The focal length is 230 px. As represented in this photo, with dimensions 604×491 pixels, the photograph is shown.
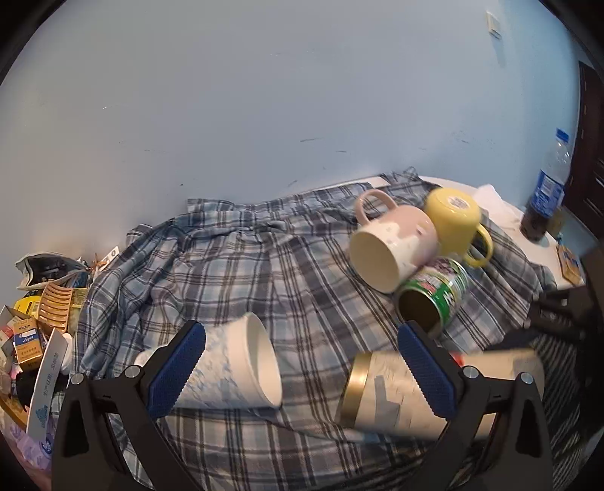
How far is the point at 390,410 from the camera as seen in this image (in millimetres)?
132

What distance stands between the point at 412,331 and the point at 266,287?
0.759ft

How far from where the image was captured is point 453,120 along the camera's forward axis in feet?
1.55

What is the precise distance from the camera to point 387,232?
0.24 metres

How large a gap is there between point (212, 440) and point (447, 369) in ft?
0.74

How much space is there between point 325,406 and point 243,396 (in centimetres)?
8.6

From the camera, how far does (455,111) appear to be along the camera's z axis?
45.6 centimetres

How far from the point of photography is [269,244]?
1.193 ft

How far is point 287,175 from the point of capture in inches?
17.81

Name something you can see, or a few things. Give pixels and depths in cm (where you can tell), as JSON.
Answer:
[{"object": "drink bottle", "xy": [547, 193]}, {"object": "pink mug", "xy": [393, 246], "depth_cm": 22.7}, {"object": "plaid cloth", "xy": [245, 272], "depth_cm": 33.1}, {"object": "green can", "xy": [438, 298], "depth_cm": 18.7}, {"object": "yellow mug", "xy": [457, 223], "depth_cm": 23.9}, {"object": "white-and-blue paper cup", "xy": [234, 370], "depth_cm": 14.9}]

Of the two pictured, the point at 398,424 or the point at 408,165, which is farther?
the point at 408,165

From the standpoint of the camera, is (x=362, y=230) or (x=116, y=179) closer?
(x=362, y=230)

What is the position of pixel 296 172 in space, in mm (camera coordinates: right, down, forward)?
(-11, -167, 454)

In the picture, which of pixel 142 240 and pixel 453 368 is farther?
pixel 142 240

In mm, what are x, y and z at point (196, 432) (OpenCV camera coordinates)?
(-110, 185, 169)

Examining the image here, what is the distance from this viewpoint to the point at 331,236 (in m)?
0.36

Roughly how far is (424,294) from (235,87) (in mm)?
408

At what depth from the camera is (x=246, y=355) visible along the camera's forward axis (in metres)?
0.15
